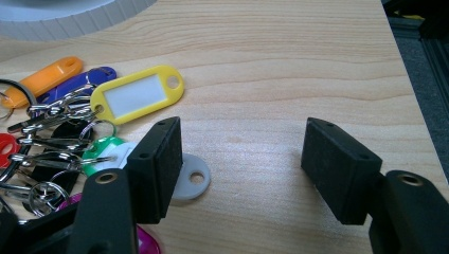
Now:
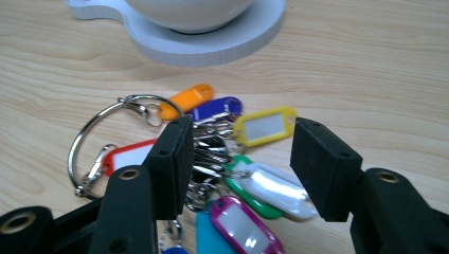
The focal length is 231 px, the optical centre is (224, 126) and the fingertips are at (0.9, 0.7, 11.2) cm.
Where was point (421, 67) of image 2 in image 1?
[326, 5]
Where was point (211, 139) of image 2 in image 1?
[66, 122]
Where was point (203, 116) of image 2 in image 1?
[61, 96]
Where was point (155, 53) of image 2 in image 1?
[2, 26]
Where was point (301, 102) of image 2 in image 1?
[191, 60]
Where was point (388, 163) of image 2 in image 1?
[290, 115]
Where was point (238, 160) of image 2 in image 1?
[108, 143]
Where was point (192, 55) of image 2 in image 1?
[50, 22]
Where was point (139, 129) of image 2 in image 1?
out of view
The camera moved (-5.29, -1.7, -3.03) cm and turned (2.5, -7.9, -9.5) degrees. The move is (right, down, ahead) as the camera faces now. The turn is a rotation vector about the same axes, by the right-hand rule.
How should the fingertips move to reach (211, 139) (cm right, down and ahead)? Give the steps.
Match in image 1: (66, 122)
Lens distortion: small
Without the rotation = (66, 122) rotated by (-2.5, 7.9, 9.5) degrees = (111, 111)
Shift in x = 111 - 211 = -100 px
Pixels from centre = 111 - 224 = -113 px
Depth = (focal length × move right - pixels from centre × move ahead) / shift = (231 × (-5.29) - (-113) × (-3.03)) / (-100) = (-1221.99 - 342.39) / (-100) = -1564.38 / (-100) = 15.6 cm
Right of the camera = (x - centre x) × depth / focal length = (211 - 224) × 15.6 / 231 = -0.9 cm
Down from the camera = (y - centre y) × depth / focal length = (139 - 126) × 15.6 / 231 = 0.9 cm
From the fingertips = (right, down, depth) - fingertips = (-0.9, 0.9, 15.6) - (0.9, 0.7, 11.2) = (-1.8, 0.2, 4.4) cm
Would closing now pinch that exact spot? no
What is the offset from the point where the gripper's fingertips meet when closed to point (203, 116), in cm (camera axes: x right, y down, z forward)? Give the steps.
Match in image 1: (61, 96)
Lens distortion: small
Without the rotation = (61, 96) rotated by (-2.5, 7.9, 9.5) degrees = (111, 86)
Shift in x = 111 - 203 = -92 px
Pixels from centre = 111 - 224 = -113 px
Depth = (focal length × move right - pixels from centre × move ahead) / shift = (231 × (-5.29) - (-113) × (-3.03)) / (-92) = (-1221.99 - 342.39) / (-92) = -1564.38 / (-92) = 17.0 cm
Right of the camera = (x - centre x) × depth / focal length = (203 - 224) × 17.0 / 231 = -1.5 cm
Down from the camera = (y - centre y) × depth / focal length = (116 - 126) × 17.0 / 231 = -0.7 cm
From the fingertips = (right, down, depth) - fingertips = (-1.5, -0.7, 17.0) - (0.9, 0.7, 11.2) = (-2.4, -1.4, 5.8) cm
Would closing now pinch that exact spot? no
